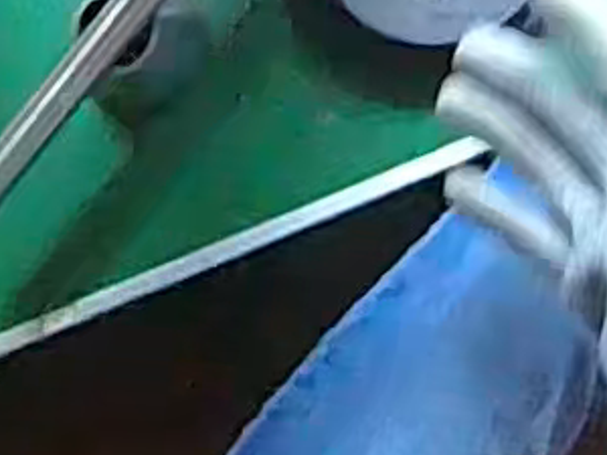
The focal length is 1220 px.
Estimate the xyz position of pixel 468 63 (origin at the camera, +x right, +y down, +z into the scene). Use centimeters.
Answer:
(5.9, -5.8, 42.6)

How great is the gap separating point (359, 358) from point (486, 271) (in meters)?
0.079

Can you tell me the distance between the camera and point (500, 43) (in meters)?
0.419

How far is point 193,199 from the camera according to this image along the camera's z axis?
612mm

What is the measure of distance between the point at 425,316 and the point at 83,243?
19.0 centimetres

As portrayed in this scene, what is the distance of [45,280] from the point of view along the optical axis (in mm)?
613

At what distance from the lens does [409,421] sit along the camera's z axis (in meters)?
0.521

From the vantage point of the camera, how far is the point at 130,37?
0.531 metres

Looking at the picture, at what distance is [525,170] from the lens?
430 mm

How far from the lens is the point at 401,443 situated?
0.524 meters

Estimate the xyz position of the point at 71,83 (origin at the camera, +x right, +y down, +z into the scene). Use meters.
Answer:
(-0.100, -0.062, 0.529)

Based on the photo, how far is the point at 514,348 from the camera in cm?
50.0

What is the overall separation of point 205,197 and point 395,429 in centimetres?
16.2

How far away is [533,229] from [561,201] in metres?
0.022

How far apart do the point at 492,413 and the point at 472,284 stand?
59 mm

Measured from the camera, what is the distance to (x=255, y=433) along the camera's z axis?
574 millimetres

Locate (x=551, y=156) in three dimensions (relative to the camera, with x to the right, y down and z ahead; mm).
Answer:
(86, -25, 419)
